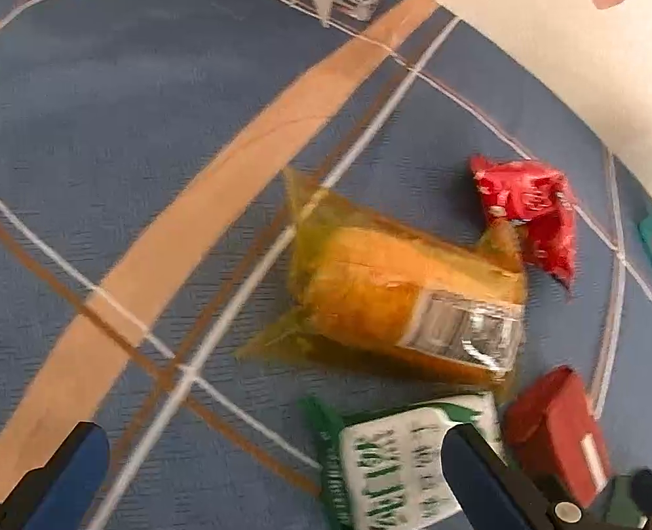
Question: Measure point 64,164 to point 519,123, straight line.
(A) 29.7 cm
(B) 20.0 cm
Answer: A

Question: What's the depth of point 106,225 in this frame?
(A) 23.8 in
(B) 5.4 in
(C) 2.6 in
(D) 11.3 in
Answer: B

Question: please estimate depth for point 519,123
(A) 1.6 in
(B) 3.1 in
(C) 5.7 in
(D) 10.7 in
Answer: D

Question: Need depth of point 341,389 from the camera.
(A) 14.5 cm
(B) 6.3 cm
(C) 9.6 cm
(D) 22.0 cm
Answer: A

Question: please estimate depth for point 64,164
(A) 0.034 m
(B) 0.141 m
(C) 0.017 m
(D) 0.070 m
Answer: B

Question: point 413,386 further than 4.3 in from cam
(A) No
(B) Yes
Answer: B

